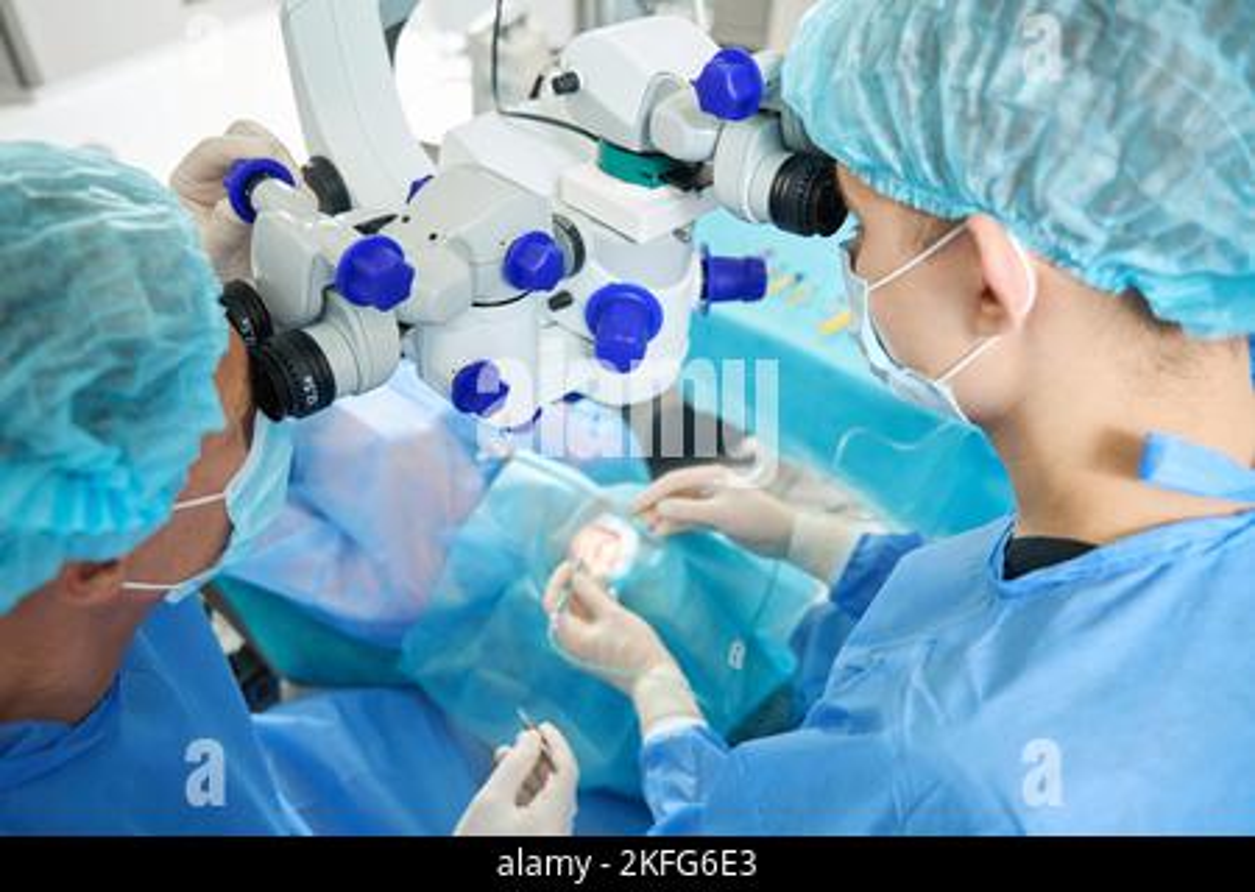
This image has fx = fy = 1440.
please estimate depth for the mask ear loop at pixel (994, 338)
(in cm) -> Roughly 81.2cm from the viewpoint.
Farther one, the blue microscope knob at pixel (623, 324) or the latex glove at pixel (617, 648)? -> Probably the latex glove.
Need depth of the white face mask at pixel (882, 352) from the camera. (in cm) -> 88.4cm.
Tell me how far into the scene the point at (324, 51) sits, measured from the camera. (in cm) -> 90.8cm, roughly.
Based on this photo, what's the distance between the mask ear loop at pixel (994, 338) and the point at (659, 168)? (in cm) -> approx 22.2cm
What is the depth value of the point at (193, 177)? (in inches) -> Roughly 36.6in from the viewpoint.
